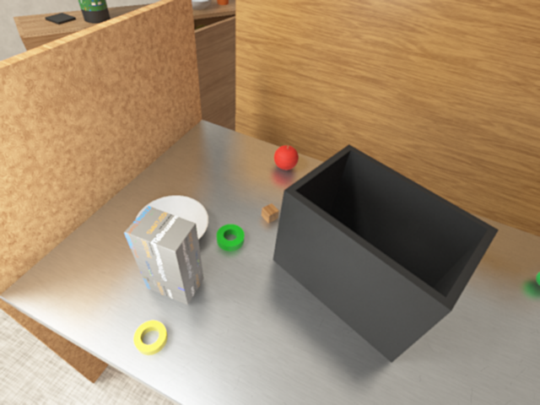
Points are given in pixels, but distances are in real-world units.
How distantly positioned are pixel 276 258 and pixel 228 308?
14.5cm

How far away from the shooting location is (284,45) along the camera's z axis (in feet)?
3.40

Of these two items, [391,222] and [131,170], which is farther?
[131,170]

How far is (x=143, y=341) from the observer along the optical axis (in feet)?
1.88

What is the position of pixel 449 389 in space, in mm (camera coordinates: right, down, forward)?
(314, 327, 561)

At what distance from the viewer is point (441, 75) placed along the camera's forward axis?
0.90 metres

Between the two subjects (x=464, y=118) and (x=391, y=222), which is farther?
(x=464, y=118)

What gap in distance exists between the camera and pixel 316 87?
1.08m

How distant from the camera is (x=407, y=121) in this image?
3.375 ft

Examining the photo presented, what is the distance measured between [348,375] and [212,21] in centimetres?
153.5

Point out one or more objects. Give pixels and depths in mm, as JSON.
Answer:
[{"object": "box", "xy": [166, 253], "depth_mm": 505}, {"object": "block", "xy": [270, 213], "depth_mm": 765}]

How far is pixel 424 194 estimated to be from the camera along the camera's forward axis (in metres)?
0.58

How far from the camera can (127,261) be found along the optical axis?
26.74 inches

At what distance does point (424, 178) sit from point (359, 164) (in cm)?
61.1

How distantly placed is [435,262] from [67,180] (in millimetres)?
768

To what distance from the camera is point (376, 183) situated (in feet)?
2.10

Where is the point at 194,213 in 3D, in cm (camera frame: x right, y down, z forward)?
(-18.1, 2.5, 76.7)

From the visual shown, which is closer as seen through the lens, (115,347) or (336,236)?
(336,236)
